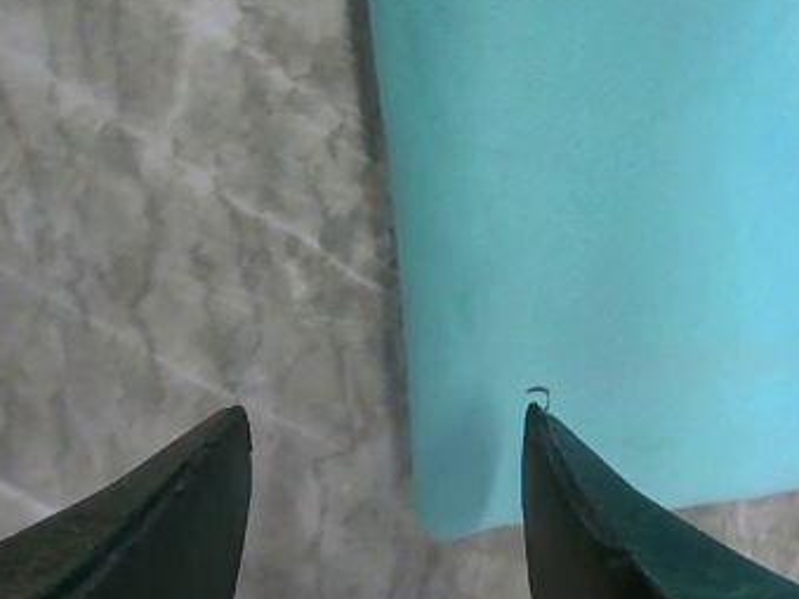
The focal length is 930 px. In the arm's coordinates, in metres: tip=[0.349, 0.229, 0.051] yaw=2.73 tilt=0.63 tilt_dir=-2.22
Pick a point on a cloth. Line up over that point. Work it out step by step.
Cloth: at (750, 112)
Spot straight below the gripper: (357, 361)
Offset right in the picture ≈ 0.074 m
Offset up in the picture ≈ 0.049 m
Picture right, in the arm's axes = (cos(yaw), sin(yaw)) = (cos(2.73), sin(2.73)) = (-0.916, 0.400)
Picture up, in the arm's axes = (-sin(yaw), cos(yaw)) = (-0.400, -0.916)
Move = offset right × picture right + offset up × picture up = 0.074 × (-0.916, 0.400) + 0.049 × (-0.400, -0.916) = (-0.087, -0.015) m
New position = tip + move = (0.349, 0.229) + (-0.087, -0.015) = (0.262, 0.214) m
Distance to move = √((-0.087)² + (-0.015)²) = 0.088 m
Lined up before the move (within 0.02 m)? 0.088 ≥ 0.02, so no
